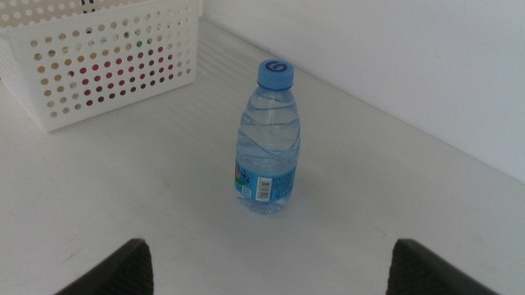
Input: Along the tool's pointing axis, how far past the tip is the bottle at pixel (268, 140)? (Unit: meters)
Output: roughly 0.253 m
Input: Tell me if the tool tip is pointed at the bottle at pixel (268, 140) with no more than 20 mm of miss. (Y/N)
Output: N
